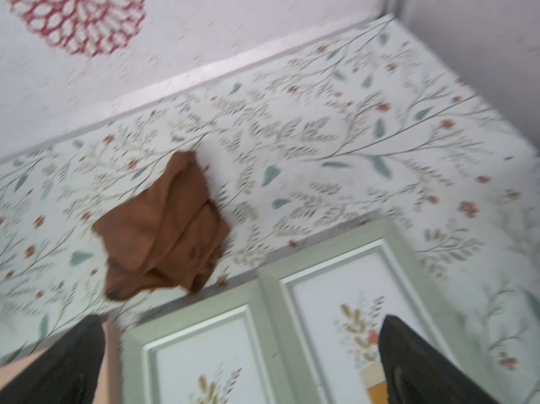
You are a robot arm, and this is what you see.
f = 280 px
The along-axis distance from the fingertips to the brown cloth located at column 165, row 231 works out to 182 millimeters.
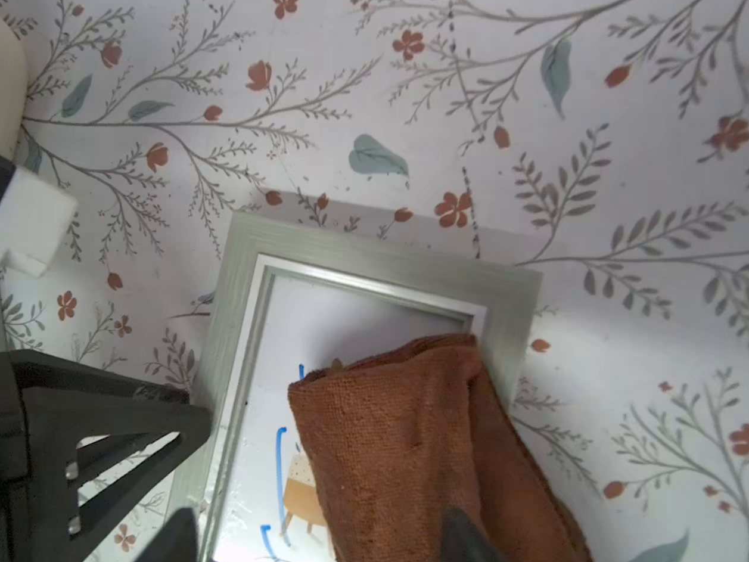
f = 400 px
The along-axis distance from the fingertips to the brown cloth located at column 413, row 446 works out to 58 millimeters.
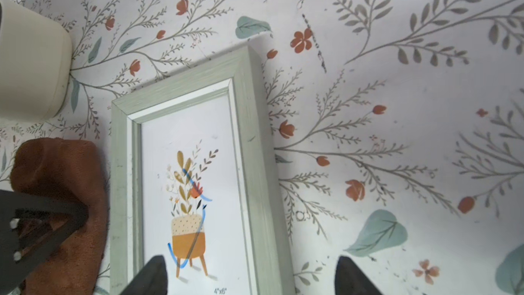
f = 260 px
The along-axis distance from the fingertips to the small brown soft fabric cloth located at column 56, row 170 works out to 132 millimeters.
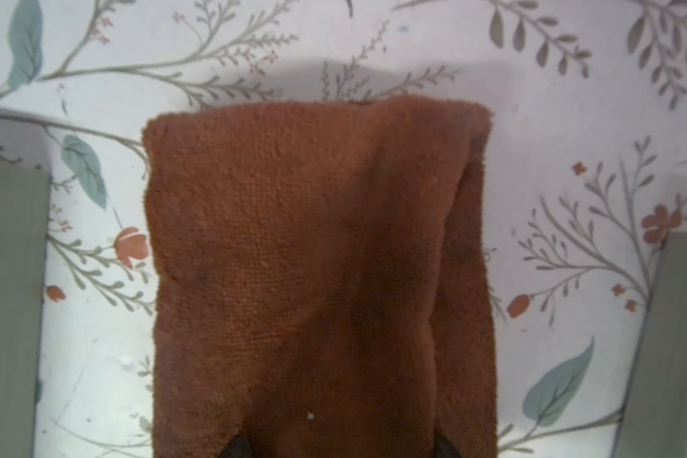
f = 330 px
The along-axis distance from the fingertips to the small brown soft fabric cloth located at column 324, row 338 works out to 15 millimeters.
